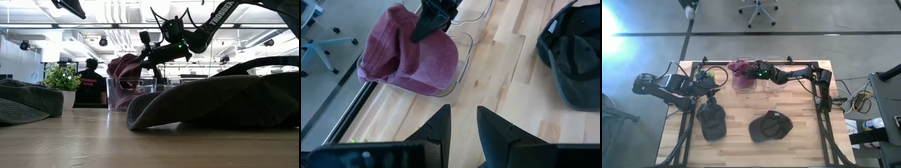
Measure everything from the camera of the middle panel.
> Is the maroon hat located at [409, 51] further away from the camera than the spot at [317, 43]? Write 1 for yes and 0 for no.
0
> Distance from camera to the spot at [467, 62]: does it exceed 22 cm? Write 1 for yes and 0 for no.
1
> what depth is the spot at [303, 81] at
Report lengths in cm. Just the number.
161
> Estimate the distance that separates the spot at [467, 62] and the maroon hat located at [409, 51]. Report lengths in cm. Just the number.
21
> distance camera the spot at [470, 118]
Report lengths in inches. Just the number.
15
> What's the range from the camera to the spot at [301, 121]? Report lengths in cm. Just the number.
142
